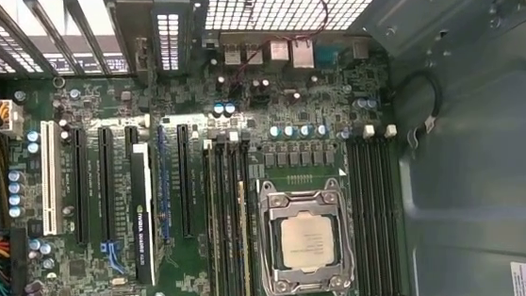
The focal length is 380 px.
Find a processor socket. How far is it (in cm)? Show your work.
Pixel: (305, 254)
Edges: (299, 191), (309, 292)
Span in the image = √((309 − 299)² + (292 − 191)²) = 101 px
Actual span ≈ 8.3 cm
Distance = focal length × actual span / span in the image = 380 × 8.3 / 101 = 31.2 cm
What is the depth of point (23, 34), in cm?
22.8
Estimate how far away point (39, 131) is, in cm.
29.2
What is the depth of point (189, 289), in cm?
29.8
